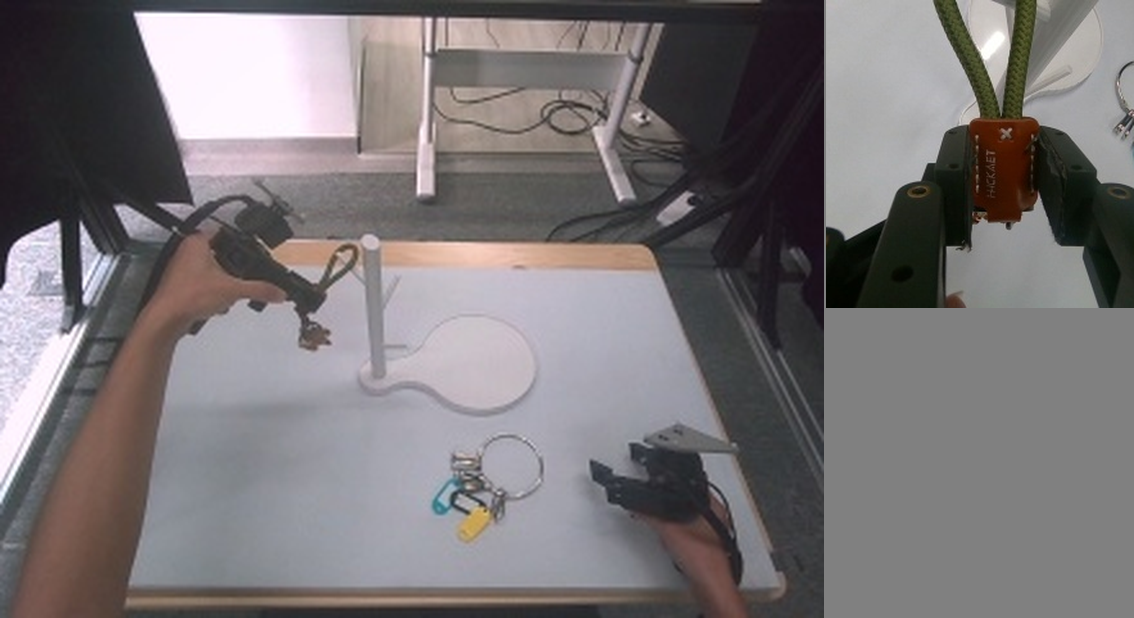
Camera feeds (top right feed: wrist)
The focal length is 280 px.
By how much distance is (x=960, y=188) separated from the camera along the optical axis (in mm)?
78

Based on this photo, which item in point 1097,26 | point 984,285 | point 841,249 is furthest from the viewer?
point 1097,26

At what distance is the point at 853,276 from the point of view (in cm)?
6.5

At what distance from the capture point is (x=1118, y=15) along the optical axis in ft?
1.193

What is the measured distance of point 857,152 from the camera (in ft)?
0.901

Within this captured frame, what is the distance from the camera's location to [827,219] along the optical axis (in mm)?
259

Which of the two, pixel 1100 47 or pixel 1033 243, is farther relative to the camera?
pixel 1100 47

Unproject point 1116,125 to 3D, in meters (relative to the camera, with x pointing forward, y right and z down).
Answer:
(0.332, 0.166, -0.035)

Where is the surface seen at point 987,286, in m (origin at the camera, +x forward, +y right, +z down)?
(0.272, 0.007, 0.130)

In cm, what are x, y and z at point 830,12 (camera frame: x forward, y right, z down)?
(29.6, -15.8, -15.0)

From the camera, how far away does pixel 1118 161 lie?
32.4 centimetres

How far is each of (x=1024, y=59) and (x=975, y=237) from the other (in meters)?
0.216

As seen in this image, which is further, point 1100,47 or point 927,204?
point 1100,47

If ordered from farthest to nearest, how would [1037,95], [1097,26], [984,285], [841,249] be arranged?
[1097,26]
[1037,95]
[984,285]
[841,249]

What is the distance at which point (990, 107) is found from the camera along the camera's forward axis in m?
0.103

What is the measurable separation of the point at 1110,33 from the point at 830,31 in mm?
332

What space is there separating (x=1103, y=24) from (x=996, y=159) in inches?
13.51

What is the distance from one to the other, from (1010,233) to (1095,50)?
0.236m

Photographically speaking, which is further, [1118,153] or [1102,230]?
[1118,153]

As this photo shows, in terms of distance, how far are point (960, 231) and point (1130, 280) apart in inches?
1.78

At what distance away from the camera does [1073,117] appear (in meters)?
0.323

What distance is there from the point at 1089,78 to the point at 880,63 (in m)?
0.243

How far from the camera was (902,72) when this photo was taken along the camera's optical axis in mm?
297
